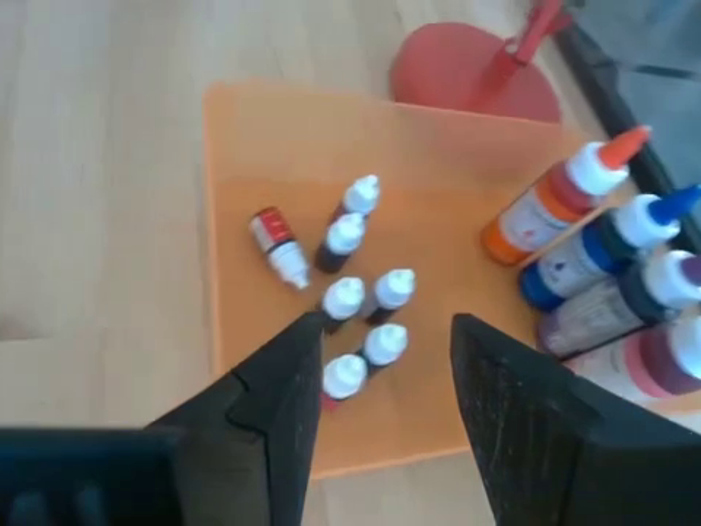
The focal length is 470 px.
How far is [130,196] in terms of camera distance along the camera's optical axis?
0.854ft

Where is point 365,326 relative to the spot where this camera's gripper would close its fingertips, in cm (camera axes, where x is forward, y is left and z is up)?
(16.2, 0.0, -1.8)

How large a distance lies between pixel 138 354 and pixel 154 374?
0.041ft

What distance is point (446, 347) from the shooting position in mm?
282

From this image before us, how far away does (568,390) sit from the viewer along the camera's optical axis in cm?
7.0

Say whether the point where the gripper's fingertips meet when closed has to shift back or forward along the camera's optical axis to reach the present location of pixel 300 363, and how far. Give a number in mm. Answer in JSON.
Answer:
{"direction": "back", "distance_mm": 29}

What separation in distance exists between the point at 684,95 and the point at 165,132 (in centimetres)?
339.4

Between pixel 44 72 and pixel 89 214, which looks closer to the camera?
pixel 89 214

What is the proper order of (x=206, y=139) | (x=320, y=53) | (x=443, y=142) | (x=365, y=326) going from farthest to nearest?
(x=320, y=53) > (x=443, y=142) > (x=365, y=326) > (x=206, y=139)

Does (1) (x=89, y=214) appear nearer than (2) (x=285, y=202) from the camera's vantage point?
Yes

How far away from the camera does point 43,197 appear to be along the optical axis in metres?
0.243

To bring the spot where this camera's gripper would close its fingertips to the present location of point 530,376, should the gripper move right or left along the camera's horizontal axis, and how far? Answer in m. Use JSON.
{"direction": "right", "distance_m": 0.019}

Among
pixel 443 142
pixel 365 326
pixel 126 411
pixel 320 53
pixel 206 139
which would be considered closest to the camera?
pixel 126 411

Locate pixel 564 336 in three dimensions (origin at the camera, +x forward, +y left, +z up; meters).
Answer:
(0.300, -0.134, -0.046)

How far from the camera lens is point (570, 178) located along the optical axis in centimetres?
27.7

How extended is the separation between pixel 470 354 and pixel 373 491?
16.4 cm

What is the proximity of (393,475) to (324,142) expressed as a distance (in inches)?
7.34

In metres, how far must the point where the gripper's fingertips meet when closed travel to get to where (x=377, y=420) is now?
0.151

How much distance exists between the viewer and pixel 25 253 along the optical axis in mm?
226

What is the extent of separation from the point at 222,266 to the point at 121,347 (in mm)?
65

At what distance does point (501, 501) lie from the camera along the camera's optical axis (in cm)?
8.1

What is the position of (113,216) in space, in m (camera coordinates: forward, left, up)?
(0.251, 0.127, 0.025)

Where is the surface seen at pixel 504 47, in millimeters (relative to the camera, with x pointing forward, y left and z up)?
(367, -119, 167)

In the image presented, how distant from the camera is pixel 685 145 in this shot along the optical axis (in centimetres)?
250.8

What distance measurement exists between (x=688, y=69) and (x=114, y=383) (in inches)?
148.78

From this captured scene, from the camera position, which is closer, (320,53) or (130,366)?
(130,366)

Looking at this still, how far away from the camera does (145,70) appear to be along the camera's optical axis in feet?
1.005
